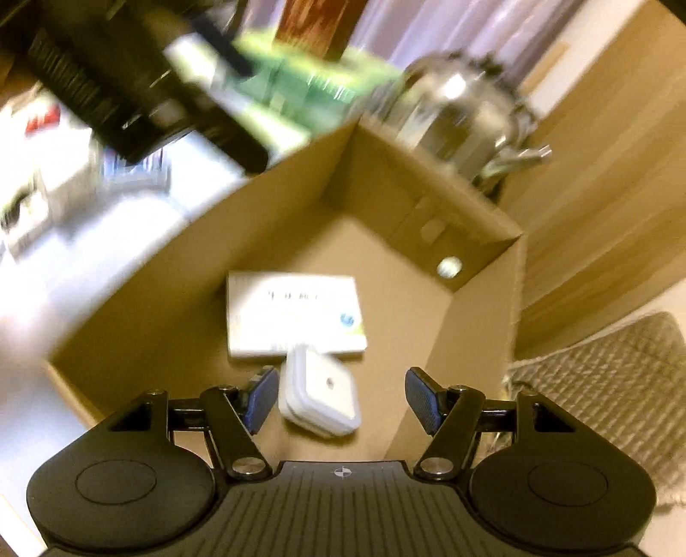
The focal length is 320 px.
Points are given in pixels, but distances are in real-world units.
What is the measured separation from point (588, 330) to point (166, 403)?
88.3 cm

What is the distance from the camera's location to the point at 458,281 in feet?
1.192

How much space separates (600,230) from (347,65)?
0.566 m

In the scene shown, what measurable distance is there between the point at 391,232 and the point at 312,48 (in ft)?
1.054

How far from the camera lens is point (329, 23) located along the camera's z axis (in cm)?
34.0

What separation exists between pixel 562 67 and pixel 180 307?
33.70 inches

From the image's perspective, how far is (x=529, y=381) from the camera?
0.662 metres

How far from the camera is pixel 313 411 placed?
20.5 cm

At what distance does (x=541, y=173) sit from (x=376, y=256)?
1.305 ft

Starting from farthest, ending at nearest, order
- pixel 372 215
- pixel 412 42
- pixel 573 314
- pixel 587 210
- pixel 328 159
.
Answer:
pixel 412 42 > pixel 573 314 > pixel 587 210 > pixel 372 215 > pixel 328 159

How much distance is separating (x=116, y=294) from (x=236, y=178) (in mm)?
253

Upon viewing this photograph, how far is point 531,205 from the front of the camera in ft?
1.751

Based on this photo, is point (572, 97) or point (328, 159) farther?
point (572, 97)

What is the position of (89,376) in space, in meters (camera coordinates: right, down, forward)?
(-0.144, 0.045, 0.139)

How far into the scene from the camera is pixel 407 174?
11.85 inches

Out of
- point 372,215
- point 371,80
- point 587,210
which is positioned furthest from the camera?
point 587,210

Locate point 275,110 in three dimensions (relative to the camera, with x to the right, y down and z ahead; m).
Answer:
(-0.101, -0.289, 0.430)

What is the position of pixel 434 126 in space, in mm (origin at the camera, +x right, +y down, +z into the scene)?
(137, -250, 409)

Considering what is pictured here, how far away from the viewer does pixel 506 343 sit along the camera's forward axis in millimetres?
198

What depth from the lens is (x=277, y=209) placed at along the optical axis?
0.906 feet

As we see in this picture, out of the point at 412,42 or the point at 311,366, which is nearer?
the point at 311,366

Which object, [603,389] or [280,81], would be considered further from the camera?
[603,389]

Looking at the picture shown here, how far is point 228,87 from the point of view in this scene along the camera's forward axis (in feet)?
1.401
